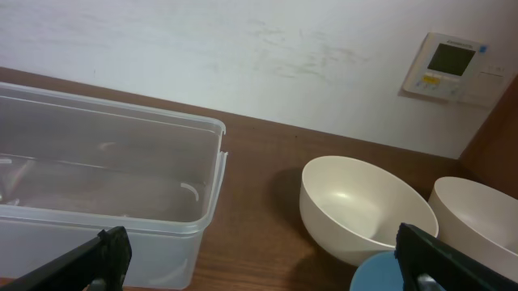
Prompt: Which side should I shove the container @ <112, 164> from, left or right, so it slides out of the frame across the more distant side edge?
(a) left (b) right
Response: a

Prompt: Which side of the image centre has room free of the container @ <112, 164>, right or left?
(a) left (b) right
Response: b

